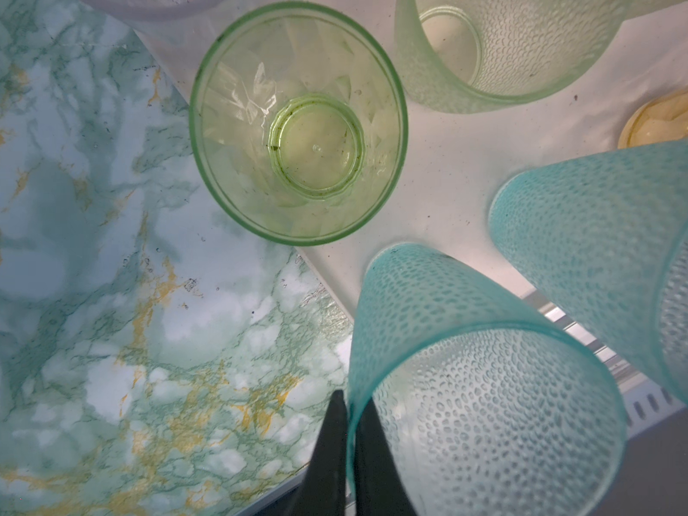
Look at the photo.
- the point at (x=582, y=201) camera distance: 11 centimetres
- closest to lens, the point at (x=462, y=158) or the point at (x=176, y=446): the point at (x=462, y=158)
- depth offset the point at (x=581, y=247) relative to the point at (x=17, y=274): -9 centimetres
